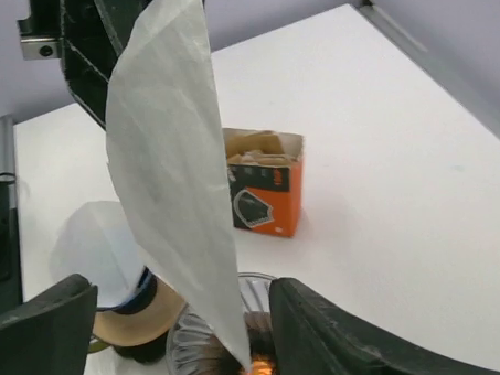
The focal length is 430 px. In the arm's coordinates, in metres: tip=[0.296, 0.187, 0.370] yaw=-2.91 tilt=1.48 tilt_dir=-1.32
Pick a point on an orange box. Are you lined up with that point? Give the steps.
Orange box: pixel (264, 159)
Where the gripper would land, going straight down: (185, 289)
Error right in the image ~ 0.040 m
Error up in the image ~ 0.276 m
Image right, in the arm's axes = (cos(yaw), sin(yaw)) = (cos(-2.91), sin(-2.91)) = (-0.973, -0.230)
Image up, in the arm's axes = (-sin(yaw), cos(yaw)) = (0.230, -0.973)
Move = error right * image right + error up * image up = 0.040 * (-0.973, -0.230) + 0.276 * (0.230, -0.973) = (0.025, -0.278) m
Target = tip + move = (0.296, 0.187) + (0.025, -0.278) = (0.321, -0.091) m
Length of the move = sqrt(0.025**2 + (-0.278)**2) = 0.279 m
Lined up (within 0.02 m)? 0.279 >= 0.02, so no
